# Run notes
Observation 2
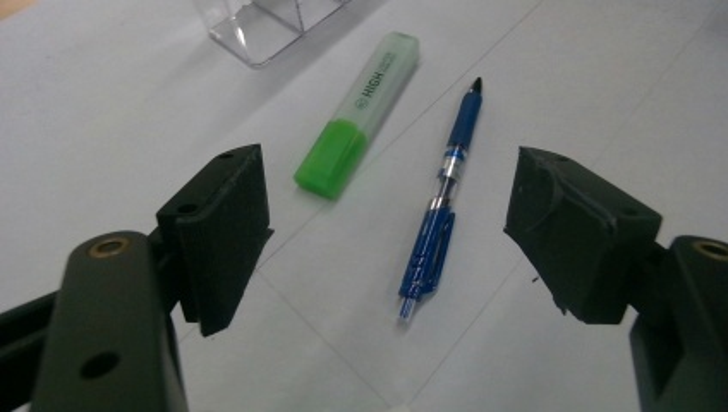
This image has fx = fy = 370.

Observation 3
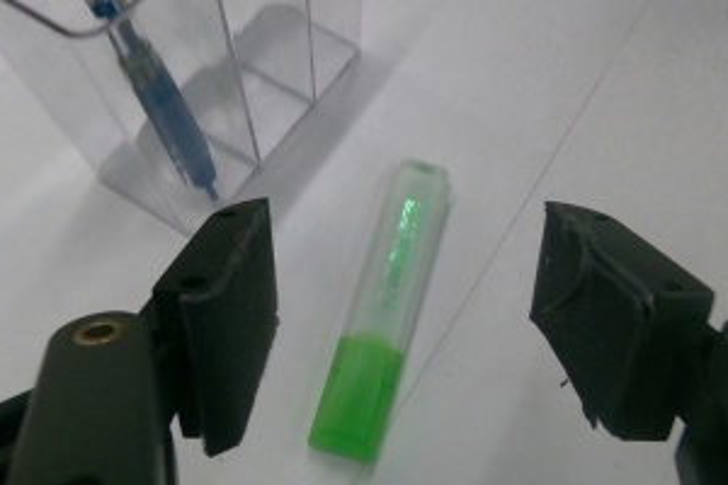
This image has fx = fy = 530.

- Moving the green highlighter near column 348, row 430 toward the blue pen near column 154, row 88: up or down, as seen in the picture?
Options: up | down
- up
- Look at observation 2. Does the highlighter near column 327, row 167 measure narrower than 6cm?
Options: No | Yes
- Yes
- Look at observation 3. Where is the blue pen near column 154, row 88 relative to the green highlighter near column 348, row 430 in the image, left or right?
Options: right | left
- left
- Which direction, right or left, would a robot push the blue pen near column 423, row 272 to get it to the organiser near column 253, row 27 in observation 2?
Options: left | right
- left
